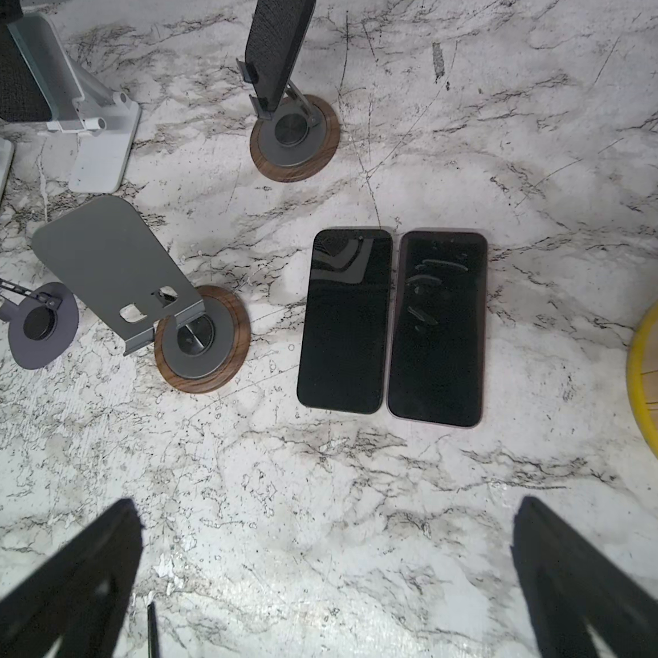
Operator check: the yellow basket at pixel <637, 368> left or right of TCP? From what I can see, right.
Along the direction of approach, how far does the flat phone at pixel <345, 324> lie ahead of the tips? 22.5 cm from the fingertips.
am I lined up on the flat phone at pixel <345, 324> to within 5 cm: No
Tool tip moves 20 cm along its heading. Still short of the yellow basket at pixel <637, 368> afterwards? No
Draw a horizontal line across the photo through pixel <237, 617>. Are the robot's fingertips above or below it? The robot's fingertips appear above pixel <237, 617> in the photo.
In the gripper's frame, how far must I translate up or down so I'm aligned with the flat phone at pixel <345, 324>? Shift 7.0 cm down.
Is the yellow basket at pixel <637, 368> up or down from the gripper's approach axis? Shift down.
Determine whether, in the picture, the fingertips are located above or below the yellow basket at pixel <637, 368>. The fingertips appear below the yellow basket at pixel <637, 368> in the picture.
